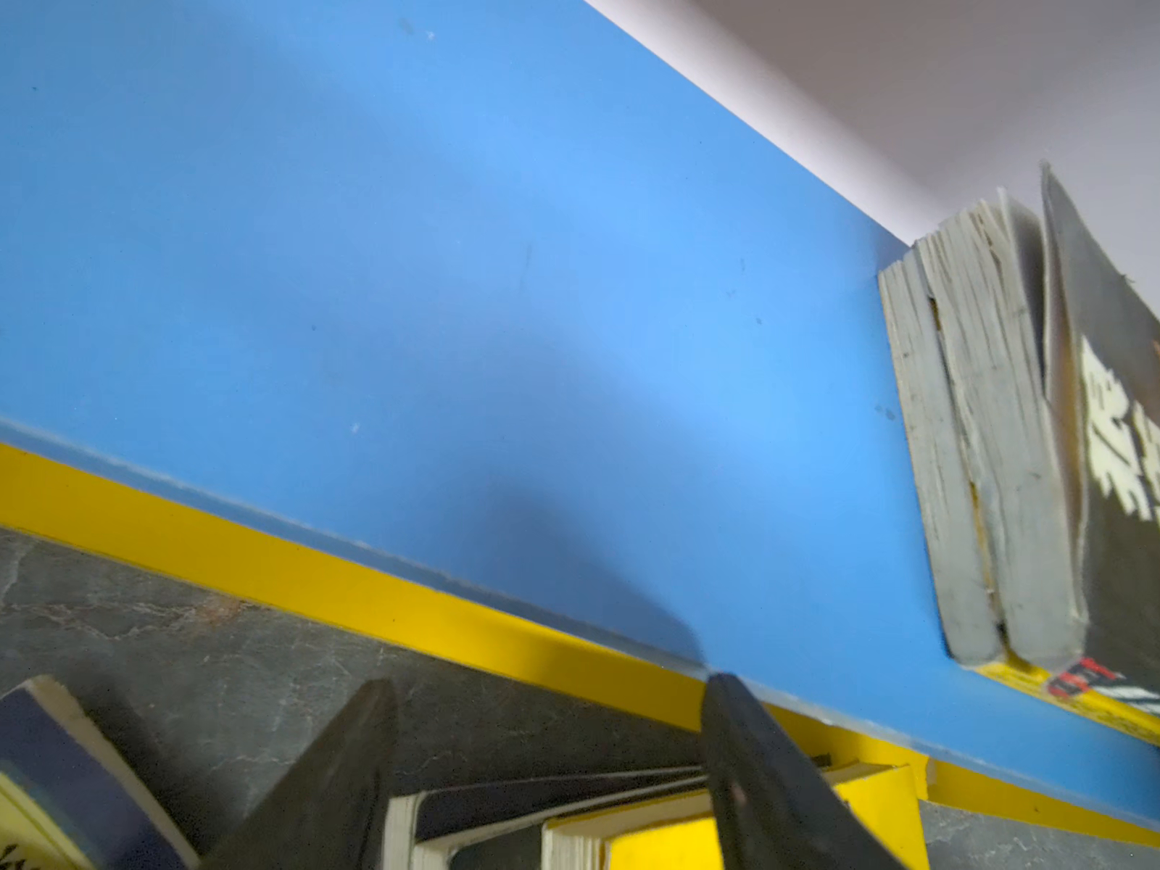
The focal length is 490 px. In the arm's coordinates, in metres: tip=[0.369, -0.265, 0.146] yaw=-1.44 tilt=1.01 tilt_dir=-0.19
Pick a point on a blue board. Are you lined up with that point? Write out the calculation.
Blue board: at (384, 276)
Going straight down, the gripper lands at: (534, 711)
Offset right in the picture ≈ -0.040 m
Offset up in the picture ≈ 0.079 m
Picture right, in the arm's axes = (cos(yaw), sin(yaw)) = (cos(-1.44), sin(-1.44)) = (0.130, -0.991)
Picture up, in the arm's axes = (-sin(yaw), cos(yaw)) = (0.991, 0.130)
Move = offset right * picture right + offset up * picture up = -0.040 * (0.130, -0.991) + 0.079 * (0.991, 0.130) = (0.073, 0.050) m
Goal = tip + move = (0.369, -0.265) + (0.073, 0.050) = (0.442, -0.215) m
Distance to move = sqrt(0.073^2 + 0.050^2) = 0.088 m
Lined up (within 0.02 m)? 0.088 >= 0.02, so no
